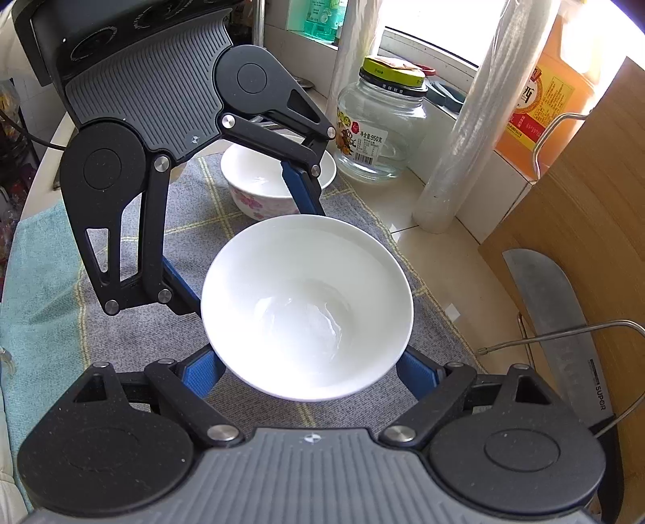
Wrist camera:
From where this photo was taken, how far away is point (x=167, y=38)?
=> 95 mm.
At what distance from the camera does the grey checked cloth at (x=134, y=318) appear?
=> It's about 212 mm away.
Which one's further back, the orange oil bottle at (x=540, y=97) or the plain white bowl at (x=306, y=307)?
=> The orange oil bottle is deeper.
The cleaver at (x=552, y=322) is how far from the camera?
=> It's roughly 180 mm from the lens.
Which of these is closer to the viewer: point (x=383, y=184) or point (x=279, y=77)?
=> That would be point (x=279, y=77).
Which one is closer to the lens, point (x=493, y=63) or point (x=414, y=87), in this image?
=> Point (x=493, y=63) sits closer.
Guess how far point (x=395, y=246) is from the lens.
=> Close to 300 mm.
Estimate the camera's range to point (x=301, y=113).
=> 160 mm.
